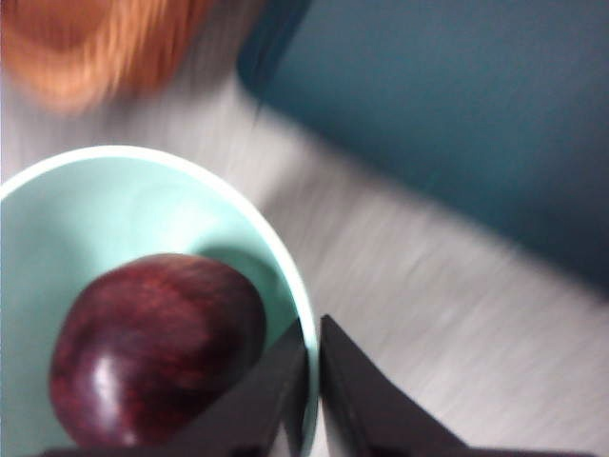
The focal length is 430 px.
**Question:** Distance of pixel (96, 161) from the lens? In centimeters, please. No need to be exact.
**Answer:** Pixel (96, 161) sits about 12 cm away.

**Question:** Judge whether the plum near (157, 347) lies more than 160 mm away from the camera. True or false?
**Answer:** False.

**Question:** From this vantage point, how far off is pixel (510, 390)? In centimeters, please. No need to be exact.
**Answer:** That's 19 cm.

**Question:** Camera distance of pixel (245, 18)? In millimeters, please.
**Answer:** About 251 mm.

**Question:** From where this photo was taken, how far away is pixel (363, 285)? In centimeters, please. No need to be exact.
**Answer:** Estimated at 21 cm.

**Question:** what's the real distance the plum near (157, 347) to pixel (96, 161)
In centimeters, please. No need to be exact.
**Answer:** The distance is about 5 cm.

